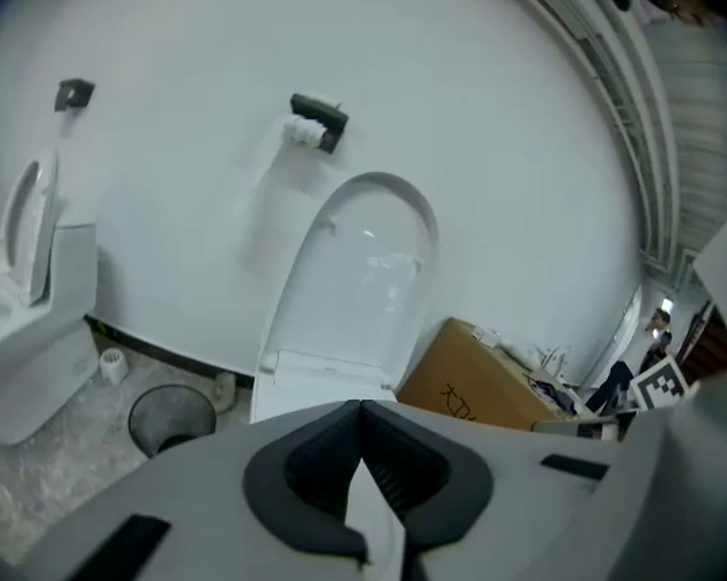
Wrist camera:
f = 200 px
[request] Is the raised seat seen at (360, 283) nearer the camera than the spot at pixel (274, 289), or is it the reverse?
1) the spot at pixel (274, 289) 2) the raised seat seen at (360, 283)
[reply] 2
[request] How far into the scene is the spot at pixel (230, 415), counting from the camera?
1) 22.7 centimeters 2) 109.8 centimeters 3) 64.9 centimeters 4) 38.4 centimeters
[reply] 3
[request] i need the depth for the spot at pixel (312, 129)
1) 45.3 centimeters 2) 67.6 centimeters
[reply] 1
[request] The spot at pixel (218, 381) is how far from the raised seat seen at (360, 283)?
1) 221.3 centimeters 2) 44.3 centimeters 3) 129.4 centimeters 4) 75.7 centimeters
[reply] 4
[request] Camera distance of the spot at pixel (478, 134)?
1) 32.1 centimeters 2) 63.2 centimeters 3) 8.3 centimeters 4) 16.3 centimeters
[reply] 2
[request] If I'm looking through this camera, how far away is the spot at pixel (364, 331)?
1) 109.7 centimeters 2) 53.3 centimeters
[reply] 2
